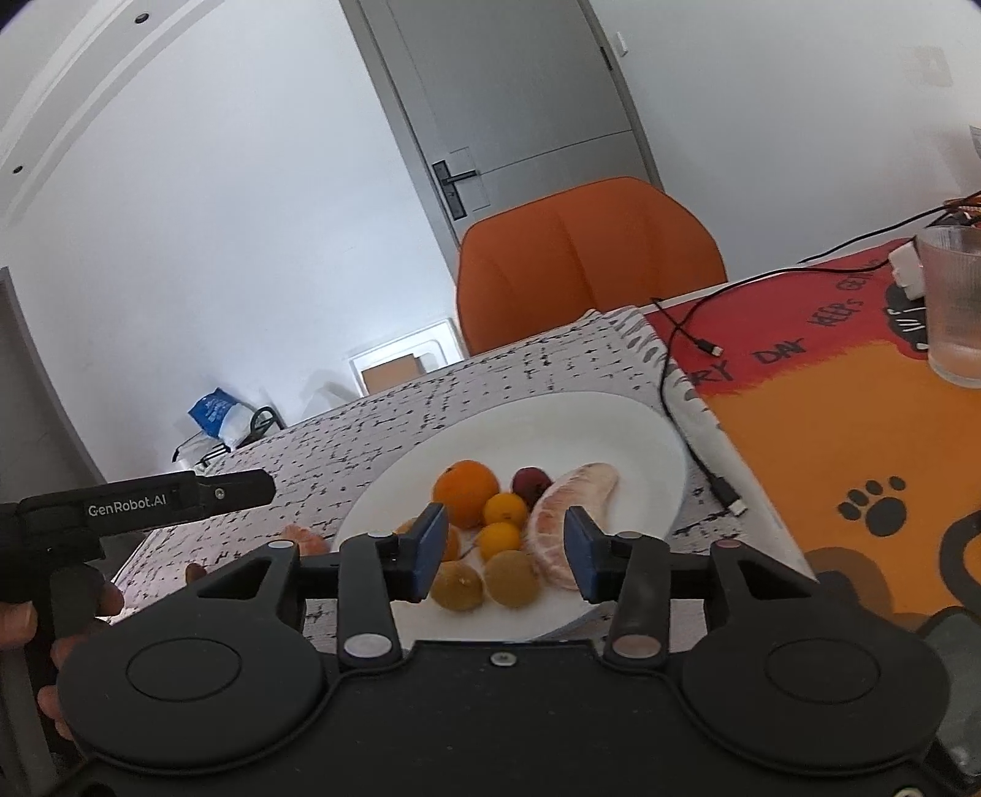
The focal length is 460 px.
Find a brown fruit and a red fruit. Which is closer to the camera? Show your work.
Brown fruit: at (512, 579), depth ~ 20.5 cm
Red fruit: at (529, 482), depth ~ 26.6 cm
Depths: 20.5 < 26.6
Closer to the camera: brown fruit
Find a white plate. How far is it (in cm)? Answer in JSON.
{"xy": [557, 433], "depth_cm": 30.5}
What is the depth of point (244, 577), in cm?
7.4
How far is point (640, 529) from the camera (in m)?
0.206
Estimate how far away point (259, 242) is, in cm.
163.8
